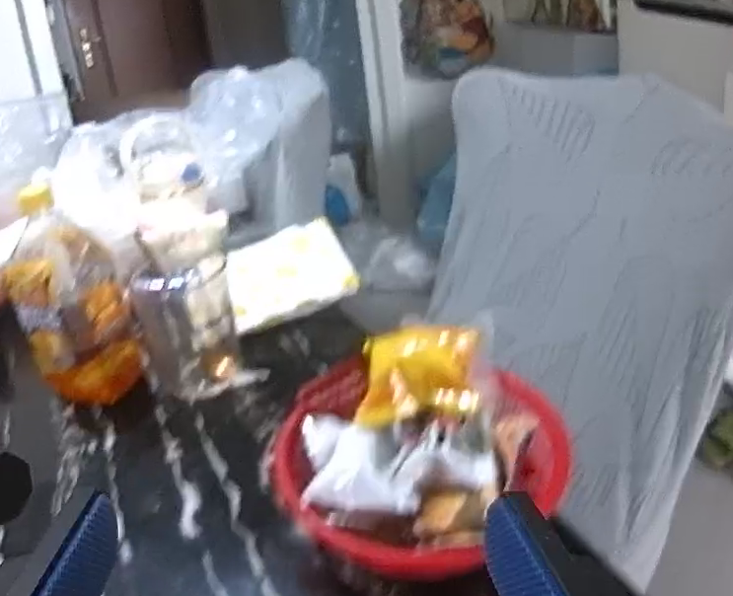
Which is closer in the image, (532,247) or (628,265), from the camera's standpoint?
(628,265)

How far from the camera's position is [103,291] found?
1.554 ft

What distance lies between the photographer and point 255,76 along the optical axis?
2.814 ft

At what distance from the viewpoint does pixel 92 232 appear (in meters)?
0.48

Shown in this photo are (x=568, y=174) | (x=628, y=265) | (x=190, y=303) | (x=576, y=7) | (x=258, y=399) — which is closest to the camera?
(x=190, y=303)

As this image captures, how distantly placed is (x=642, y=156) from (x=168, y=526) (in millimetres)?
555

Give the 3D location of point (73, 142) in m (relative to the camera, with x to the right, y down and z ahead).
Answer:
(-0.323, -0.179, 0.610)

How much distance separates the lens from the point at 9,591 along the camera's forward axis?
0.07m

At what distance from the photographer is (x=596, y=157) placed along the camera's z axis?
61.7 centimetres

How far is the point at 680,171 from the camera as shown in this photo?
530mm

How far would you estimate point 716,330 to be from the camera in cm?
49.1

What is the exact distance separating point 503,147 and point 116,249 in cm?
45.4

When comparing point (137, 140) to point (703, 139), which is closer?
point (703, 139)

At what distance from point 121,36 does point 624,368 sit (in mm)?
3867

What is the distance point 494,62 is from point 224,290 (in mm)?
2002

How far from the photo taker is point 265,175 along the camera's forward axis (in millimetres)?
811

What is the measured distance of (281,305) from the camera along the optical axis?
0.58 m

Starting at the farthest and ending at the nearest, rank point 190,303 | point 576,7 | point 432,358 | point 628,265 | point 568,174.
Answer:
1. point 576,7
2. point 568,174
3. point 628,265
4. point 190,303
5. point 432,358

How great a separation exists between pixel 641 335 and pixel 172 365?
1.448 feet

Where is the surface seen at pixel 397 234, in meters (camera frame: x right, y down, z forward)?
(0.108, -0.223, 2.125)

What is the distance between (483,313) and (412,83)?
62.84 inches

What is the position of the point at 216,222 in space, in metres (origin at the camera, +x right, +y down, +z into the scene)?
(-0.162, -0.083, 0.645)

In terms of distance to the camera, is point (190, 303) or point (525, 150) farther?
point (525, 150)
